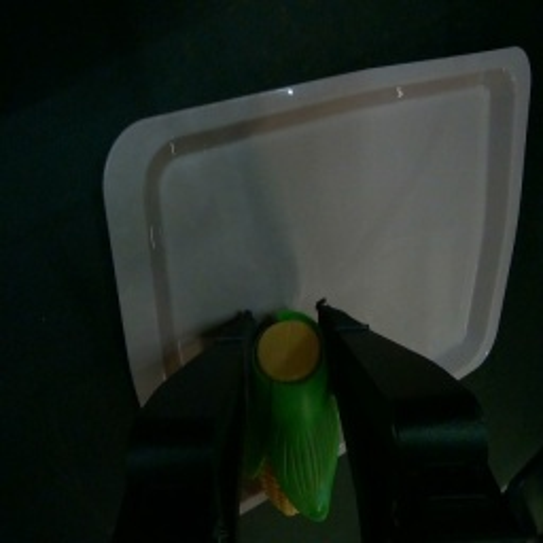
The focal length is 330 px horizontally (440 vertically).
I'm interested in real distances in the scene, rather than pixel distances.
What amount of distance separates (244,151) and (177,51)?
1.35 inches

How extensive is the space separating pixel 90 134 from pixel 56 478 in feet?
0.342

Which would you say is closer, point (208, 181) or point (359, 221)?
point (208, 181)

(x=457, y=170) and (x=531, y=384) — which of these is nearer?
(x=457, y=170)

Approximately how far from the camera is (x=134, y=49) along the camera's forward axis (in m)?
0.107

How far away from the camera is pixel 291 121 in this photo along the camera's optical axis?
0.434 feet

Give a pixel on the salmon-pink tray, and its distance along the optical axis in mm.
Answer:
(404,191), 163 mm

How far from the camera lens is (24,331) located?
4.57 inches

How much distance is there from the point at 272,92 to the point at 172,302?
72mm

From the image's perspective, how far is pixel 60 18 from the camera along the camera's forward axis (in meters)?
0.098

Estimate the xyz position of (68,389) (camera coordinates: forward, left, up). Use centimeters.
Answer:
(12.7, 7.9, -3.3)

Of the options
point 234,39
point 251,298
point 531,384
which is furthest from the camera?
point 531,384

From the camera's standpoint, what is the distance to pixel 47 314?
11.8 cm

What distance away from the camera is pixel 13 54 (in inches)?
3.80

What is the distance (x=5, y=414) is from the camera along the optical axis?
4.75 inches

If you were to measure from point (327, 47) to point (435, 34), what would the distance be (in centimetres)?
5.5

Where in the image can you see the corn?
(287, 378)

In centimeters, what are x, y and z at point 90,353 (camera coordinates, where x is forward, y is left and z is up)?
(12.7, 7.0, -2.3)

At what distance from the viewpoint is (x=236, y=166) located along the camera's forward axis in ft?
0.421
